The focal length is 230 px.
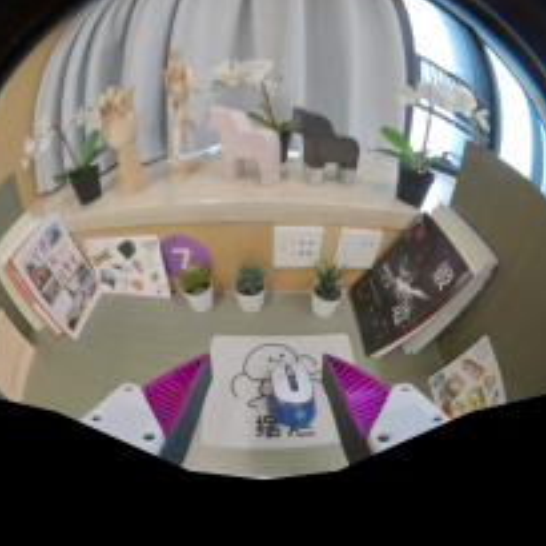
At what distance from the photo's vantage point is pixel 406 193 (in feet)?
1.273

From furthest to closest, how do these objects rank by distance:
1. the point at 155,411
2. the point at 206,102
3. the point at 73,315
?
1. the point at 206,102
2. the point at 73,315
3. the point at 155,411

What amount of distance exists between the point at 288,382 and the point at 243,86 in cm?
77.7

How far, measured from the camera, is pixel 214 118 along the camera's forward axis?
0.356 meters

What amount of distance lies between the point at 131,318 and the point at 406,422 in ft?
1.676

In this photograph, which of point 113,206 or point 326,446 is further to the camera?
point 113,206

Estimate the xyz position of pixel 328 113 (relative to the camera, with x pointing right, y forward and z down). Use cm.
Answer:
(17.2, 56.0, -47.4)

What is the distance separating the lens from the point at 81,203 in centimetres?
38.5

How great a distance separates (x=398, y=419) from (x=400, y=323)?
0.324 m

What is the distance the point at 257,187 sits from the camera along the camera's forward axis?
16.11 inches

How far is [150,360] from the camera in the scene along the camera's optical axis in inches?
14.39

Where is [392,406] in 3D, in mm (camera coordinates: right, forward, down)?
(55, 81, 60)

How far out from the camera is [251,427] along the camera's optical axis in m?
0.296

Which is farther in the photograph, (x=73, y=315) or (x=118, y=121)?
(x=73, y=315)

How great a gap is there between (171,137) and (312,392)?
2.326ft

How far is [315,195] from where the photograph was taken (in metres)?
0.392

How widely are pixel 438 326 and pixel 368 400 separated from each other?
34.6 cm

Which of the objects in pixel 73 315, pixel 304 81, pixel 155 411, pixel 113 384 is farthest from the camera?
pixel 304 81

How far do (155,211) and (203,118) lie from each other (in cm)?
39.7

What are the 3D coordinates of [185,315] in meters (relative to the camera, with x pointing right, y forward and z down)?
(-0.179, 0.448, 0.088)

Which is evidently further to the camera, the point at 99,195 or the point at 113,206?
the point at 99,195

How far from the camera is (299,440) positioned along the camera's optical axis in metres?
0.280

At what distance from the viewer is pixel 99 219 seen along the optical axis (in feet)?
1.206
